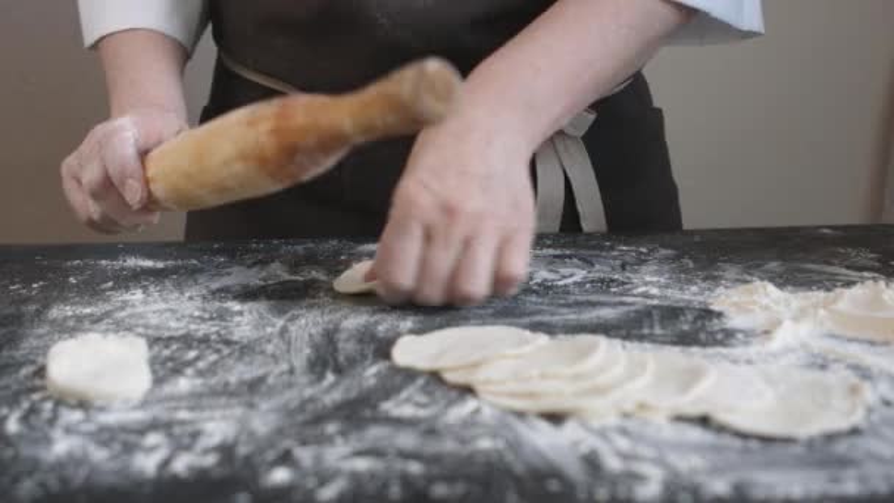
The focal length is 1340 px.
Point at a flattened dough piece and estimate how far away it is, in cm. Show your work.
Position in the image: (580, 399)
Opposite edges: (483, 399), (647, 378)
Apparent size = √((647 − 483)² + (399 − 378)²) = 165 px
Actual size ≈ 9.5 cm
Depth = focal length × actual size ÷ apparent size = 1340 × 9.5 ÷ 165 = 77.2 cm
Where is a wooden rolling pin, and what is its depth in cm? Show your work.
Position in the image: (293, 137)
Opposite edges: (149, 184), (460, 81)
Apparent size = √((460 − 149)² + (184 − 81)²) = 328 px
Actual size ≈ 20.4 cm
Depth = focal length × actual size ÷ apparent size = 1340 × 20.4 ÷ 328 = 83.3 cm
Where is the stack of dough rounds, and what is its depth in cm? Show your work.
Position in the image: (634, 380)
Opposite edges: (391, 353), (863, 411)
Apparent size = √((863 − 391)² + (411 − 353)²) = 476 px
Actual size ≈ 28.1 cm
Depth = focal length × actual size ÷ apparent size = 1340 × 28.1 ÷ 476 = 79.1 cm
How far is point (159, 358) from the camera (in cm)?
85.7
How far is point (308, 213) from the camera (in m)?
1.209
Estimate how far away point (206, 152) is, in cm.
89.3
